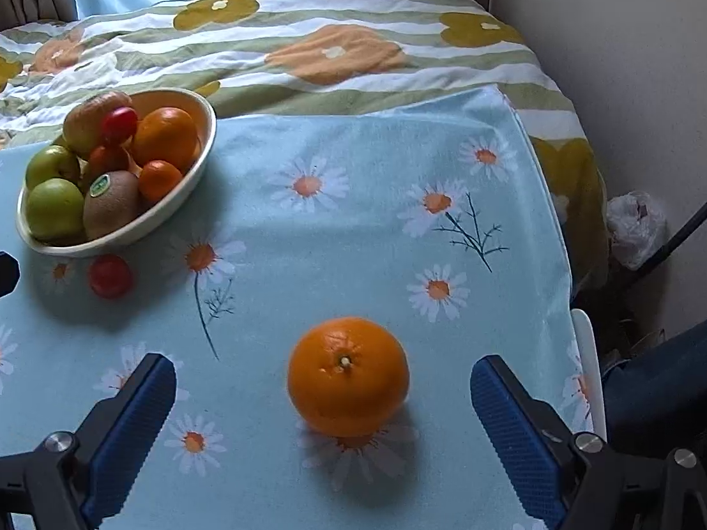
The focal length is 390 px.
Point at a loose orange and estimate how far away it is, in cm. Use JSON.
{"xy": [348, 375], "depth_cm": 16.7}
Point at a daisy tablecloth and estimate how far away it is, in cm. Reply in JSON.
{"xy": [383, 521], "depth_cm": 16.6}
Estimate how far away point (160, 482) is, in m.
0.183
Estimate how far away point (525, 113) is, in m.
0.565
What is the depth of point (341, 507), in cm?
17.3
